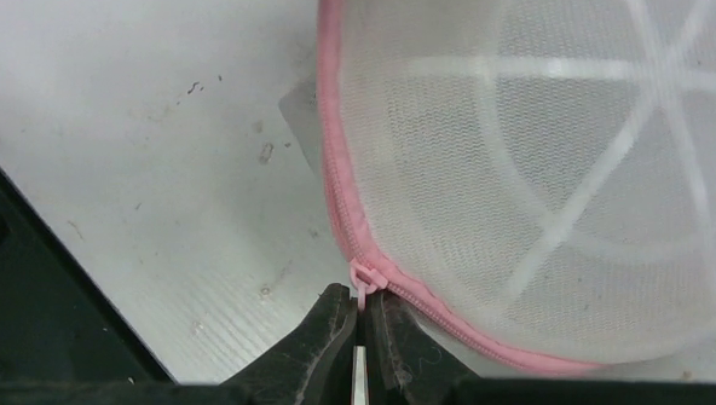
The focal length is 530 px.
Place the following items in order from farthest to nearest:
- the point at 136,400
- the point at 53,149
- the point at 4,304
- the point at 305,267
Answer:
the point at 53,149 > the point at 4,304 > the point at 305,267 > the point at 136,400

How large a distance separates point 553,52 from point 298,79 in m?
0.170

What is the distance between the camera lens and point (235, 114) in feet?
0.937

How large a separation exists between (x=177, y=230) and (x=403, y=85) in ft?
0.567

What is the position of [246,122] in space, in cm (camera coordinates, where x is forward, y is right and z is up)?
(28.2, -5.9, 4.2)

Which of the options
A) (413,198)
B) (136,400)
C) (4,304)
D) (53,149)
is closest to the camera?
(136,400)

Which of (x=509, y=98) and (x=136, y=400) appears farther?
(x=509, y=98)

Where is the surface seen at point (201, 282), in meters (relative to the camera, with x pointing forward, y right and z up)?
(0.257, -0.077, -0.039)

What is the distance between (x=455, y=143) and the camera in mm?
138

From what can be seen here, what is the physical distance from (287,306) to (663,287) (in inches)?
6.15

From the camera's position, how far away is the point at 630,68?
14.6 cm

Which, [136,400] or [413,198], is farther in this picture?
[413,198]

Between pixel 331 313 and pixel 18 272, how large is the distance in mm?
236

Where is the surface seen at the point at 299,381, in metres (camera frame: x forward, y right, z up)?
(0.079, -0.009, -0.027)

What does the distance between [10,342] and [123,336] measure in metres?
0.062

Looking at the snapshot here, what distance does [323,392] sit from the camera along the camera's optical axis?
3.25 inches

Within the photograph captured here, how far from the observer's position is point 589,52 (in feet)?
0.466

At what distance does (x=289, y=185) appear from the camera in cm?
26.5

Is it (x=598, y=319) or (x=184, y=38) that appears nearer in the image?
(x=598, y=319)

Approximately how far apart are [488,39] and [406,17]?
2.2cm

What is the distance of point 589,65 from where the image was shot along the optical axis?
14.2 centimetres

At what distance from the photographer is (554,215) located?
0.143 m

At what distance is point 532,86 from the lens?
14.0cm
